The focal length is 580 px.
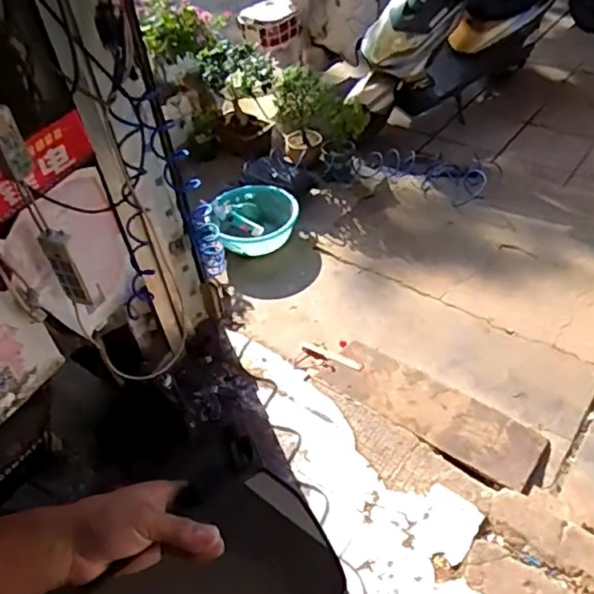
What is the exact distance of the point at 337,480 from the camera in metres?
1.59

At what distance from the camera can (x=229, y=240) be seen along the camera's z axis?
2.28 meters

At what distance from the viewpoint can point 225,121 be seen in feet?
9.32

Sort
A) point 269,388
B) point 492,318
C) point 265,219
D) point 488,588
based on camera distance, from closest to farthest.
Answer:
point 488,588 < point 269,388 < point 492,318 < point 265,219

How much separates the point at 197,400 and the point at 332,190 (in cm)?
127.0

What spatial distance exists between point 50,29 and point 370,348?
1.33 m

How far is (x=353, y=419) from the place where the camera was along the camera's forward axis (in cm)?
173.2

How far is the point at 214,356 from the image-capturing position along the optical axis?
1917 millimetres

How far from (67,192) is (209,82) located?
157.2 cm

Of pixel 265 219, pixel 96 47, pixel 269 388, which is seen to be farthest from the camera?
pixel 265 219

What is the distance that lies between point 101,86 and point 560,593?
59.84 inches

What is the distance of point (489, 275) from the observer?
7.514 ft

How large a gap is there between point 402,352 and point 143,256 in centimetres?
91.9

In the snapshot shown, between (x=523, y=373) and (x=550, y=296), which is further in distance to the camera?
(x=550, y=296)

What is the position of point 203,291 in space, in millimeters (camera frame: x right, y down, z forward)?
(-307, -18, 1904)

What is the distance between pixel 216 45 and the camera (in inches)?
105.75

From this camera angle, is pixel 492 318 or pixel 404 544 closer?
pixel 404 544

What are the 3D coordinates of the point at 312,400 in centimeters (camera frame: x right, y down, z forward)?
(4.9, 31.8, 179.3)

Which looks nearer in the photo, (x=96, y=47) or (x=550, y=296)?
(x=96, y=47)

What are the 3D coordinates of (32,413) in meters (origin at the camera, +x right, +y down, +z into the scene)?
(-0.697, 0.308, 1.524)

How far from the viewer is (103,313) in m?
1.53

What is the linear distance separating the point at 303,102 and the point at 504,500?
6.299ft

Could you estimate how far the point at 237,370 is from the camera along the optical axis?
1.91 meters
